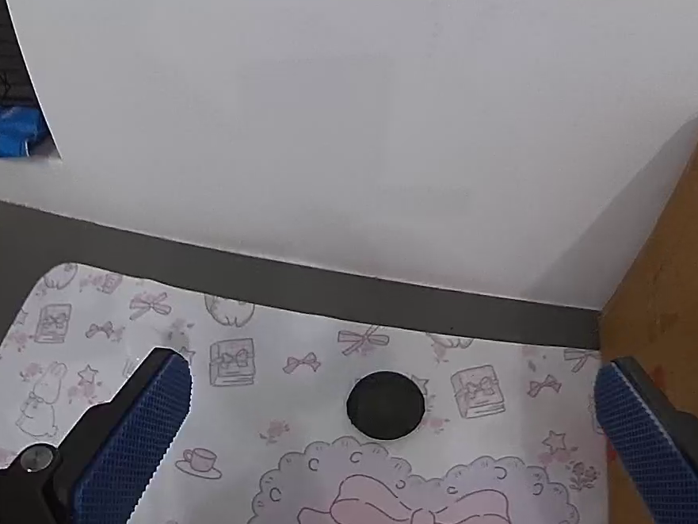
* **the black round puck real width:** 5.5cm
